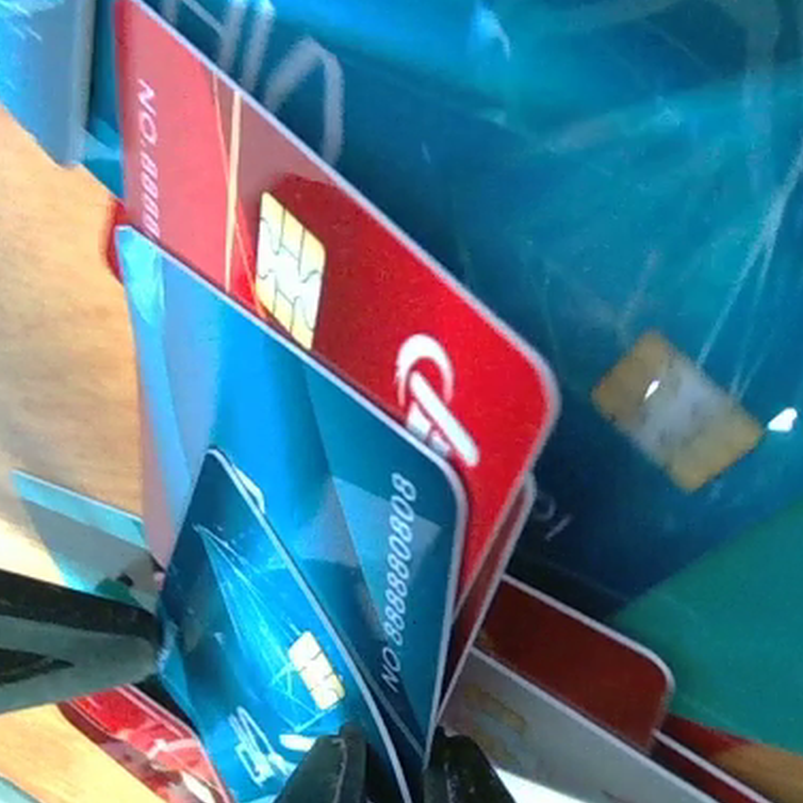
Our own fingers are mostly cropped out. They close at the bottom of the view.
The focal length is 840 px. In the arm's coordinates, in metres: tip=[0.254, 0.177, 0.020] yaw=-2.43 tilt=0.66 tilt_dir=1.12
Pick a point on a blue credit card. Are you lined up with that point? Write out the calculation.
Blue credit card: at (365, 507)
Where the gripper would land if lowered straight down: (395, 778)
Gap right in the picture ≈ -0.005 m
Gap up in the picture ≈ 0.035 m
Picture right, in the arm's axes = (cos(yaw), sin(yaw)) = (cos(-2.43), sin(-2.43)) = (-0.757, -0.653)
Picture up, in the arm's axes = (-sin(yaw), cos(yaw)) = (0.653, -0.757)
Move = gap right × picture right + gap up × picture up = -0.005 × (-0.757, -0.653) + 0.035 × (0.653, -0.757) = (0.027, -0.023) m
New position = tip + move = (0.254, 0.177) + (0.027, -0.023) = (0.281, 0.154) m
Distance to move = √(0.027² + (-0.023)²) = 0.035 m
Lined up (within 0.02 m)? 0.035 ≥ 0.02, so no
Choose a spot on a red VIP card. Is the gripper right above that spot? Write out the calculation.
Red VIP card: at (228, 190)
Where the gripper would land if lowered straight down: (395, 778)
Gap right in the picture ≈ -0.024 m
Gap up in the picture ≈ 0.059 m
Picture right, in the arm's axes = (cos(yaw), sin(yaw)) = (cos(-2.43), sin(-2.43)) = (-0.757, -0.653)
Picture up, in the arm's axes = (-sin(yaw), cos(yaw)) = (0.653, -0.757)
Move = gap right × picture right + gap up × picture up = -0.024 × (-0.757, -0.653) + 0.059 × (0.653, -0.757) = (0.057, -0.029) m
New position = tip + move = (0.254, 0.177) + (0.057, -0.029) = (0.311, 0.148) m
Distance to move = √(0.057² + (-0.029)²) = 0.064 m
Lined up (within 0.02 m)? 0.064 ≥ 0.02, so no
